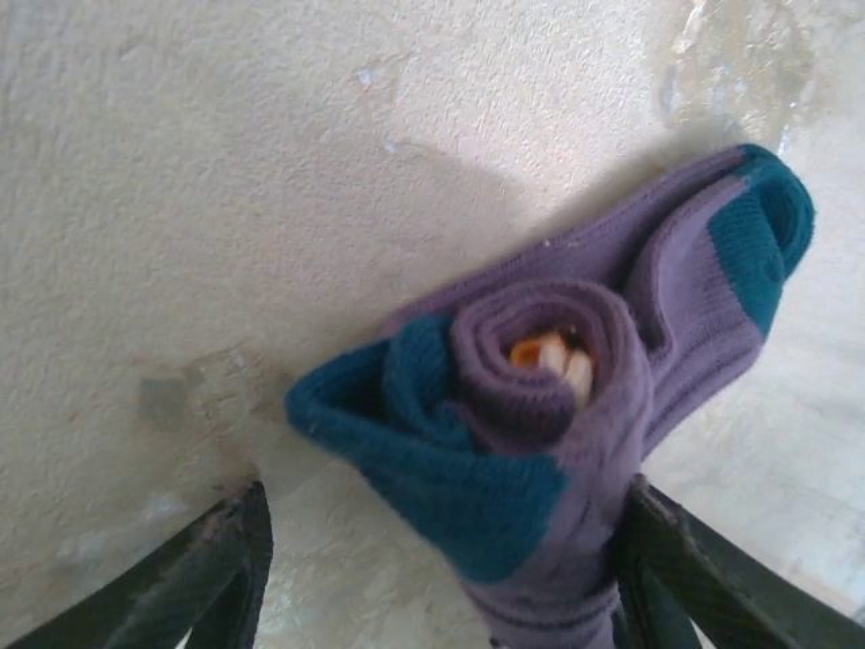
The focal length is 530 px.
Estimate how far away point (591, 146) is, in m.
0.121
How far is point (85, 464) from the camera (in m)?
0.078
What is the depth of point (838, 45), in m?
0.176
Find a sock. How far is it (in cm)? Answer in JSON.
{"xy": [521, 513], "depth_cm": 7.4}
